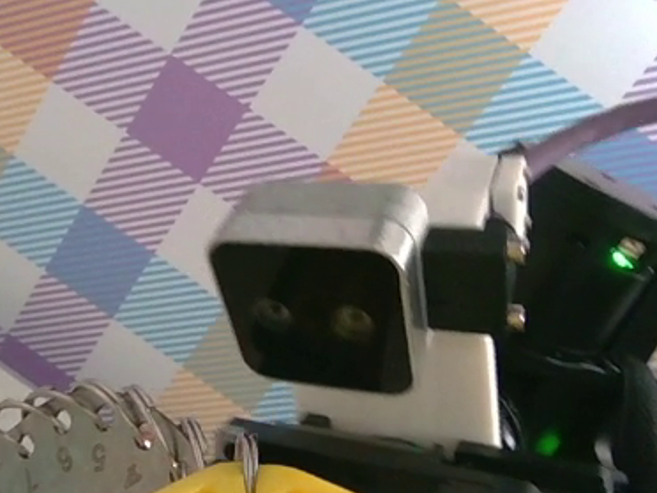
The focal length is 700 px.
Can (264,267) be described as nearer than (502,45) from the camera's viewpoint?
Yes

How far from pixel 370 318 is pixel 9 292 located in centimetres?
66.2

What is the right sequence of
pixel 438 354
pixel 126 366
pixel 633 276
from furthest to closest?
pixel 126 366 → pixel 633 276 → pixel 438 354

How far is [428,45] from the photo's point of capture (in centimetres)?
62.0

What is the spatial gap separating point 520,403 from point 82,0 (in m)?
0.564

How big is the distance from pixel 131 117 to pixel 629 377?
531 mm

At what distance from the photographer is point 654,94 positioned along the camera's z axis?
62.1 centimetres

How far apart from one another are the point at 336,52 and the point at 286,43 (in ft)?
0.149

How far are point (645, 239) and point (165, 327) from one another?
0.567 meters

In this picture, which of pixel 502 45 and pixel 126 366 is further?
pixel 126 366

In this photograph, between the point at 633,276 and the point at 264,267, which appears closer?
the point at 264,267

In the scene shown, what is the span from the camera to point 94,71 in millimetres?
642

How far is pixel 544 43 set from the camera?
0.615m

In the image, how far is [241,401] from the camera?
0.724 m

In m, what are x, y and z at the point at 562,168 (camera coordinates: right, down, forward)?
(0.068, -0.023, 0.213)

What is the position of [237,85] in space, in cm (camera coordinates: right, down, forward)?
(-8.5, -14.9, 63.9)

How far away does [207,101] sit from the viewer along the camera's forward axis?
0.644 metres

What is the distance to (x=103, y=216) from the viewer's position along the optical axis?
26.78 inches

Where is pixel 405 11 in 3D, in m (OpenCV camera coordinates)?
(0.066, -0.205, 0.613)

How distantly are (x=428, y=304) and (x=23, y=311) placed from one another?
664mm

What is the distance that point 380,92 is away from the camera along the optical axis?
2.078 ft

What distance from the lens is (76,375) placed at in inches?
28.69

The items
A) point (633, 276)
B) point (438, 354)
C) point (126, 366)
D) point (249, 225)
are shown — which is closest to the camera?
point (249, 225)
